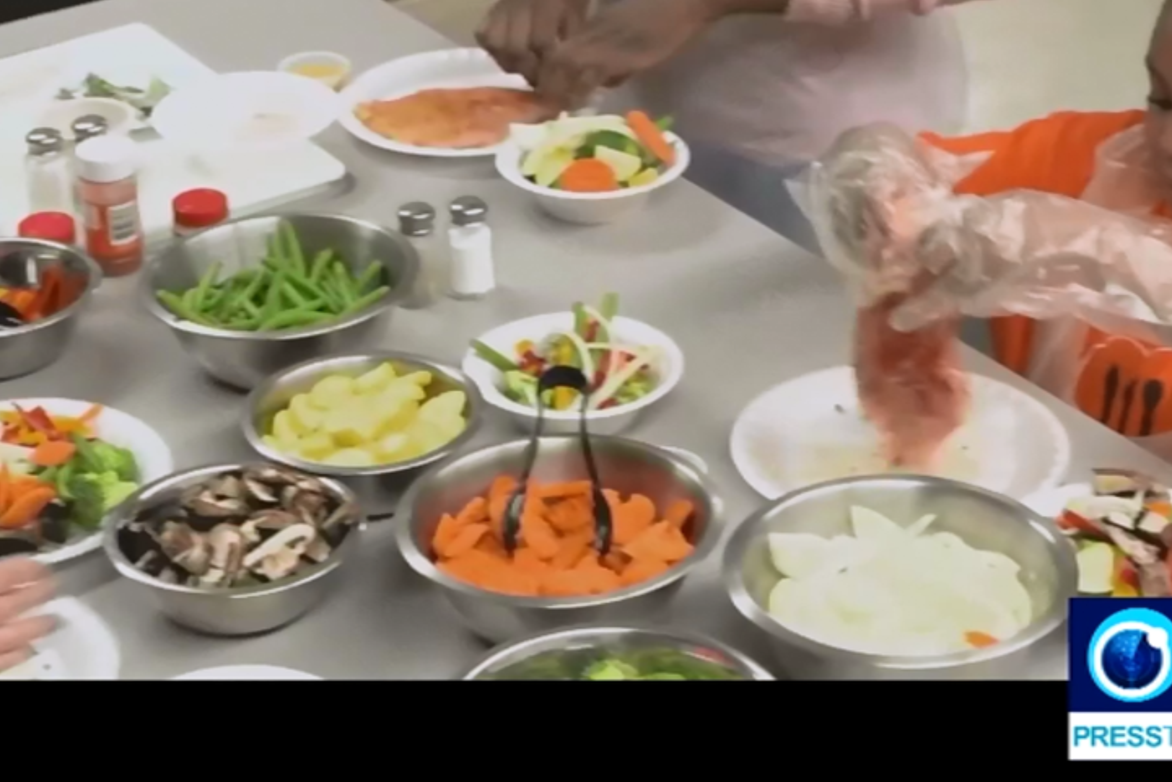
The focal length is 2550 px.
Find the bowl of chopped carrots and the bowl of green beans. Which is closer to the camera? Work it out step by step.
Bowl of chopped carrots: pixel (557, 535), depth ≈ 163.7 cm
Bowl of green beans: pixel (277, 292), depth ≈ 189.9 cm
Depths: 163.7 < 189.9
Closer to the camera: bowl of chopped carrots
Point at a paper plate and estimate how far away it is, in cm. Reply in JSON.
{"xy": [848, 442], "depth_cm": 177.9}
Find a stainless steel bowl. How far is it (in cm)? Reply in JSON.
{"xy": [902, 507], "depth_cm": 164.8}
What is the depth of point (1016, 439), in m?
1.766
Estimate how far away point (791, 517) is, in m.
1.627
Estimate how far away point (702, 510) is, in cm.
164.0
